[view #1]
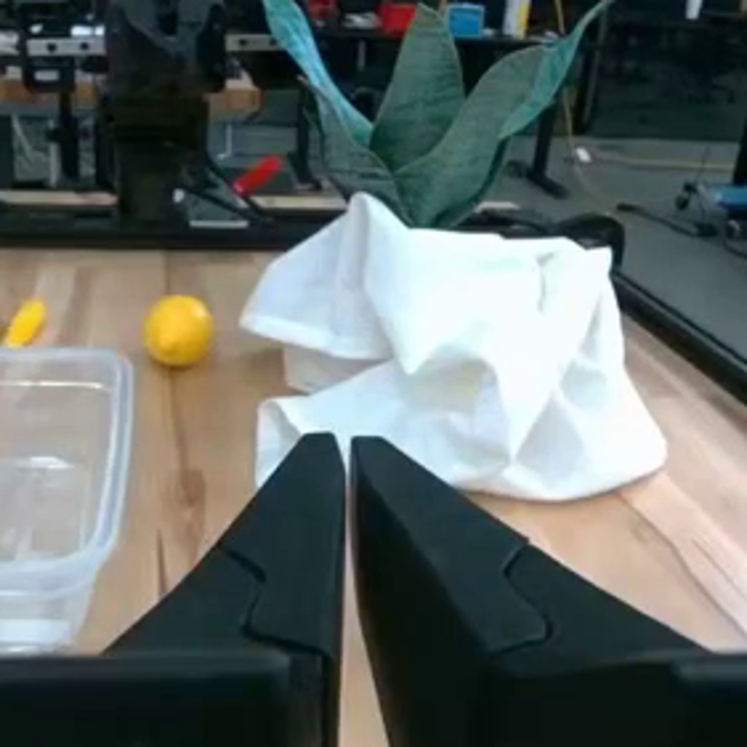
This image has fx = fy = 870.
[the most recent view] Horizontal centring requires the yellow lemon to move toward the right.
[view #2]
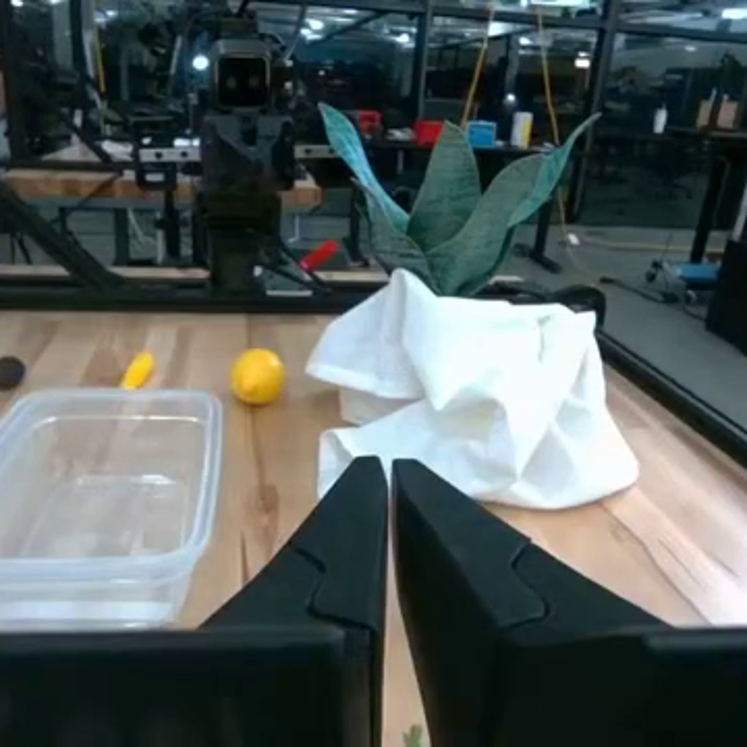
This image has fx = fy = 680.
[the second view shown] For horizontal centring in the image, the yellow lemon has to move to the right.
